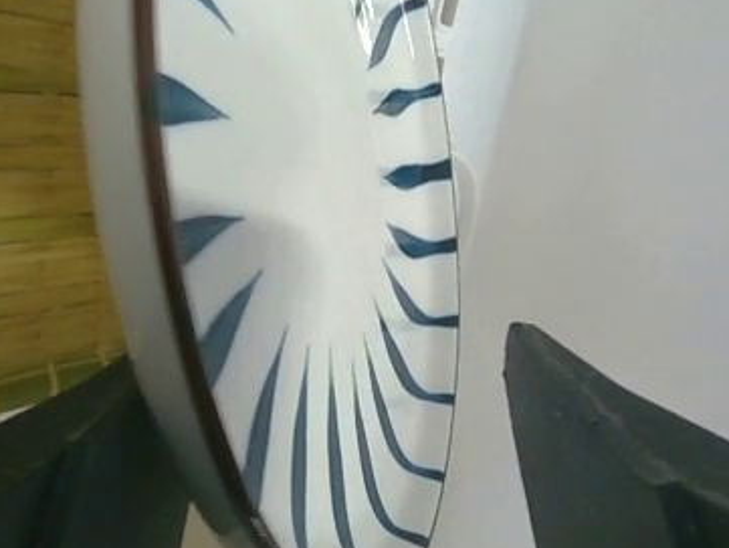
Comparing the spot at (x=637, y=332) with the spot at (x=358, y=77), the object at greater depth is the spot at (x=637, y=332).
Along the camera's viewing axis, the spot at (x=681, y=176) is 0.275 m out.
In camera coordinates, the spot at (x=15, y=421) has a depth of 0.095 m.
